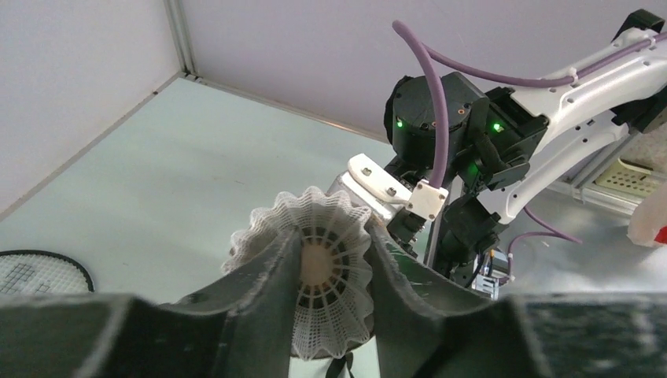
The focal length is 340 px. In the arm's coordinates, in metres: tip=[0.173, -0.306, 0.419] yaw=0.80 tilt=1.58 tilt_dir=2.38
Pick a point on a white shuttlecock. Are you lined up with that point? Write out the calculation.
White shuttlecock: pixel (334, 302)
Going straight down, the gripper lands at: (330, 229)
Offset right in the image ≈ 0.004 m
Offset up in the image ≈ -0.028 m
Image right, in the arm's axes = (cos(yaw), sin(yaw)) = (cos(0.80), sin(0.80)) = (0.697, 0.717)
Image up, in the arm's axes = (-sin(yaw), cos(yaw)) = (-0.717, 0.697)
Move = offset right × image right + offset up × image up = 0.004 × (0.697, 0.717) + (-0.028) × (-0.717, 0.697) = (0.023, -0.017) m
Target = tip + move = (0.173, -0.306) + (0.023, -0.017) = (0.196, -0.323) m
Distance to move = √(0.023² + (-0.017)²) = 0.029 m
Lined up (within 0.02 m)? 0.029 ≥ 0.02, so no
